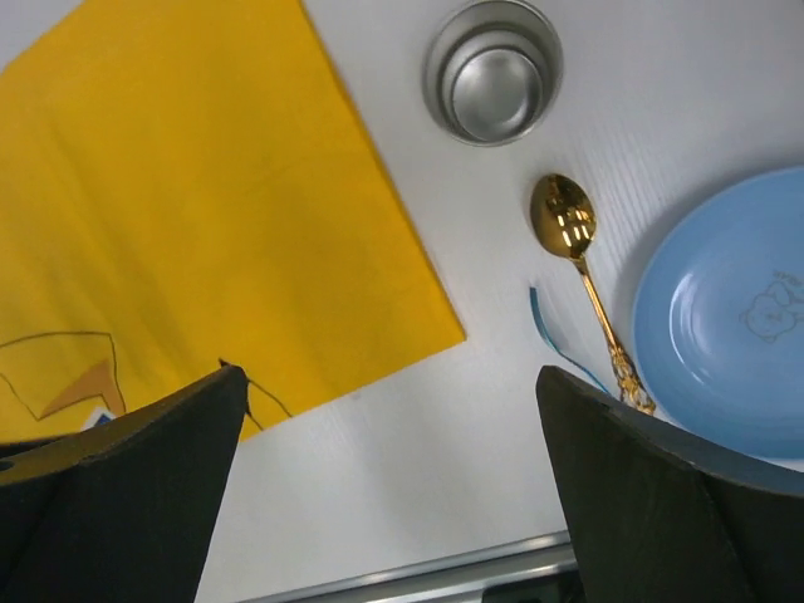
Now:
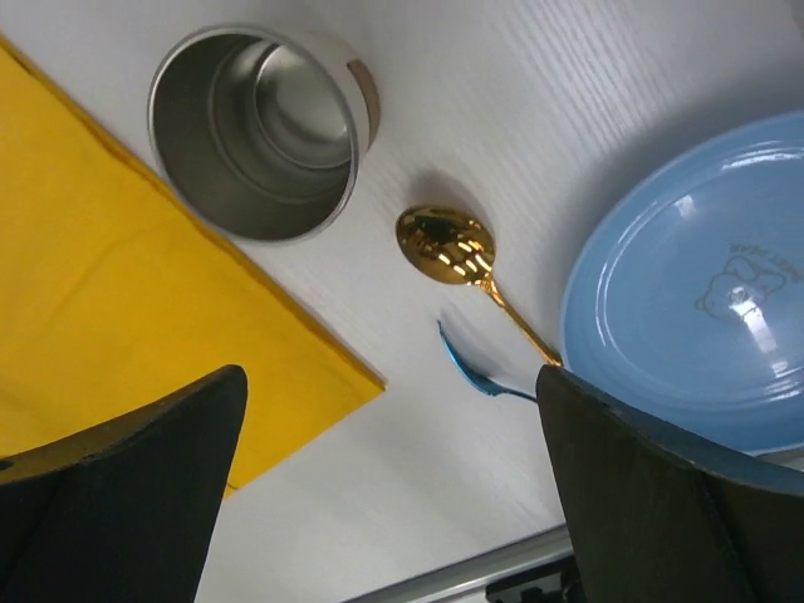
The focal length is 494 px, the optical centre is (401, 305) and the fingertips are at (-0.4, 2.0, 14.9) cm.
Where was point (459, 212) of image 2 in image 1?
[581, 189]
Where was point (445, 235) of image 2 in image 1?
[571, 196]
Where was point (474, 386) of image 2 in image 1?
[545, 352]
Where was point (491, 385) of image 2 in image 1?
[560, 356]
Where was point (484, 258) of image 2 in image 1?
[587, 229]
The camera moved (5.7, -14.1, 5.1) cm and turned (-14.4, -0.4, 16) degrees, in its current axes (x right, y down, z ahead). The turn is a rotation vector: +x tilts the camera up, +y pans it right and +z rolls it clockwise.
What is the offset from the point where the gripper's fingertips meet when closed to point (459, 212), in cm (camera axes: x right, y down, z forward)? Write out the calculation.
In image 1: (581, 189)
Lens distortion: small
Without the rotation = (581, 189) rotated by (14.4, 0.4, -16) degrees = (543, -6)
Disparity in y = -6 - 212 = -218 px
Pixels from centre = -6 - 305 = -311 px
Depth = (focal length * move down - pixels from centre * move ahead) / disparity = (494 * (-14.1) - (-311) * 5.1) / (-218) = (-6965.4 - (-1586.1)) / (-218) = -5379.3 / (-218) = 24.7 cm
Right of the camera = (x - centre x) * depth / focal length = (459 - 401) * 24.7 / 494 = 2.9 cm
Down from the camera = (y - centre y) * depth / focal length = (212 - 305) * 24.7 / 494 = -4.6 cm
Offset = (right, down, depth) - fingertips = (2.9, -4.6, 24.7) - (-0.4, 2.0, 14.9) = (3.3, -6.6, 9.8) cm
Is that point where the fingertips would close? no
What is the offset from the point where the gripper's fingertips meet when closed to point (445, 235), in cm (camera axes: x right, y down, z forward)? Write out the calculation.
In image 1: (571, 196)
Lens distortion: small
Without the rotation = (571, 196) rotated by (14.4, 0.4, -16) degrees = (534, 6)
Disparity in y = 6 - 235 = -229 px
Pixels from centre = 6 - 305 = -299 px
Depth = (focal length * move down - pixels from centre * move ahead) / disparity = (494 * (-14.1) - (-299) * 5.1) / (-229) = (-6965.4 - (-1524.9)) / (-229) = -5440.5 / (-229) = 23.8 cm
Right of the camera = (x - centre x) * depth / focal length = (445 - 401) * 23.8 / 494 = 2.1 cm
Down from the camera = (y - centre y) * depth / focal length = (235 - 305) * 23.8 / 494 = -3.4 cm
Offset = (right, down, depth) - fingertips = (2.1, -3.4, 23.8) - (-0.4, 2.0, 14.9) = (2.5, -5.4, 8.9) cm
Is that point where the fingertips would close? no
